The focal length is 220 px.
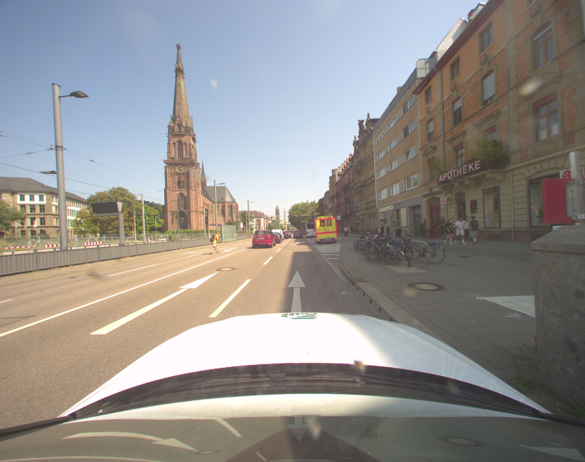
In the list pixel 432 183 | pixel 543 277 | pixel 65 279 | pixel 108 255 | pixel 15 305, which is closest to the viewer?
pixel 543 277

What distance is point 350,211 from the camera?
174ft

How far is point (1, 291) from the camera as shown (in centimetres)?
724

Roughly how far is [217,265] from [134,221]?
83918 mm

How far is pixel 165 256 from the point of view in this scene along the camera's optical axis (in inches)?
651

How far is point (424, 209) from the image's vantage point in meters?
22.3

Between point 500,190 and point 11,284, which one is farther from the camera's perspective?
point 500,190

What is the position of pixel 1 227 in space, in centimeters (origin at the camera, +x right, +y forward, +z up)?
(-7793, 5772, 44)

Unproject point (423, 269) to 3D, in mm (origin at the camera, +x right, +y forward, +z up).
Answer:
(4119, 7135, -1294)

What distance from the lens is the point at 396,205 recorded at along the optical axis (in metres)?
29.1

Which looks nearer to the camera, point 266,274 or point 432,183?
point 266,274

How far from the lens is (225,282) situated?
654 centimetres

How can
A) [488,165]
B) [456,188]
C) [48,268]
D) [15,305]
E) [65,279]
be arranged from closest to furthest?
[15,305]
[65,279]
[48,268]
[488,165]
[456,188]

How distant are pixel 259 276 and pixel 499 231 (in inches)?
636

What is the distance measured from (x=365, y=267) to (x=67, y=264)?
13767 millimetres

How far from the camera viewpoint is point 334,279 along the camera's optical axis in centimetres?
679

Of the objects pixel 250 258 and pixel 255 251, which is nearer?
pixel 250 258

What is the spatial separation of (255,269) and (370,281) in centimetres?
460

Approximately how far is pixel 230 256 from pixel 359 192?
3574 centimetres

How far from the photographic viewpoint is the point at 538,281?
1.83 m

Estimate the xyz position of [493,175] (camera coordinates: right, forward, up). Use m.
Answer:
(12.40, 13.77, 3.35)

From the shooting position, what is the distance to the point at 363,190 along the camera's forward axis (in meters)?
41.3

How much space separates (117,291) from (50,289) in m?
3.11
